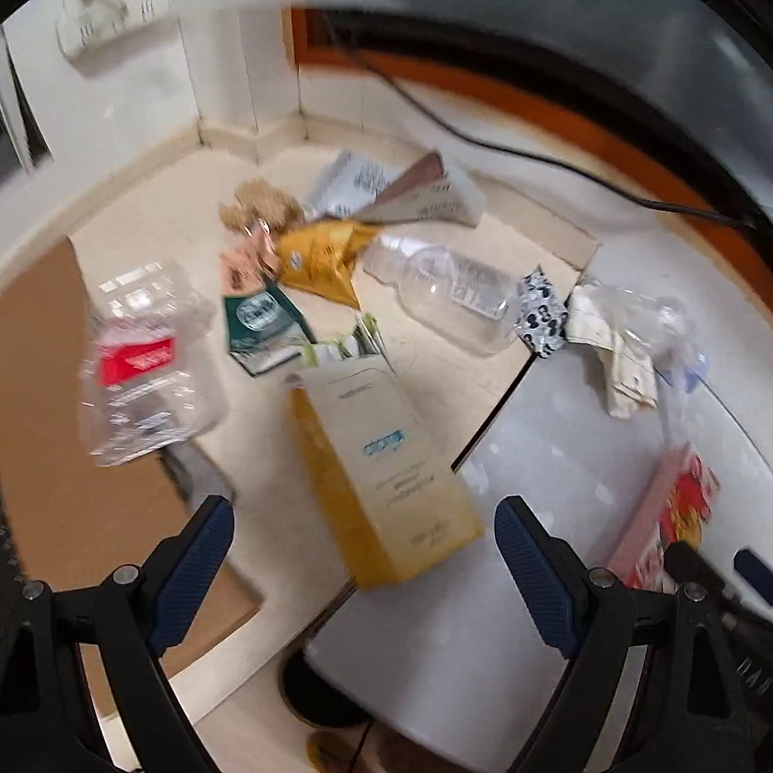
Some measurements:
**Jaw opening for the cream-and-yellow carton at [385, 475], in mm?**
roughly 67 millimeters

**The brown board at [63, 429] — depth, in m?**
Close to 0.210 meters.

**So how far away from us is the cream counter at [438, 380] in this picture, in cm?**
The cream counter at [438, 380] sits about 23.4 centimeters away.

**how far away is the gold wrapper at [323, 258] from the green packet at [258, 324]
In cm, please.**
approx 6.2 centimeters

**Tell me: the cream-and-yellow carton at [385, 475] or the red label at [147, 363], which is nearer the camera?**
The cream-and-yellow carton is nearer the lens.

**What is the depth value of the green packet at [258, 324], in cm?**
I'd say 21.1 centimeters.

